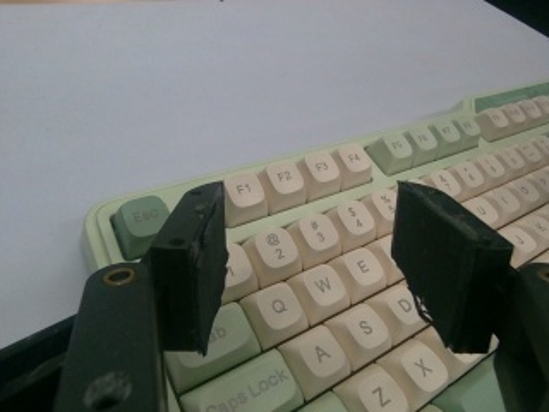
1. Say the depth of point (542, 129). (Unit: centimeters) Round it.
The camera is 23 cm from point (542, 129).
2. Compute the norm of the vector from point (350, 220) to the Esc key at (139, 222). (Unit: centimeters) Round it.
I'd say 8 cm.
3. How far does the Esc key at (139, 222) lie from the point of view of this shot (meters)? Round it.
Estimated at 0.12 m.
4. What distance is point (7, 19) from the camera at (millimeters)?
It's roughly 249 mm from the lens.
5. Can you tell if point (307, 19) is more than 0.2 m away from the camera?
Yes.
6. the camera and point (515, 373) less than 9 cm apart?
Yes.
